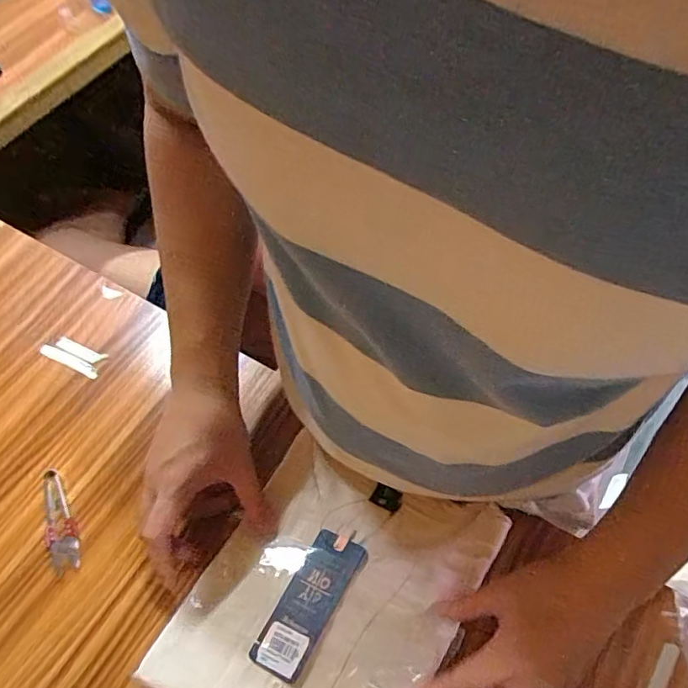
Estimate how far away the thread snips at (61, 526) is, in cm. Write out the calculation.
Endpoints: (48, 469), (68, 569)
True span ~ 9.5 cm
Apparent span = sqrt((68 - 48)**2 + (569 - 469)**2) = 102 px
Focal length ~ 540 px
Distance = focal length * true span / apparent span = 540 * 9.5 / 102 = 50.3 cm
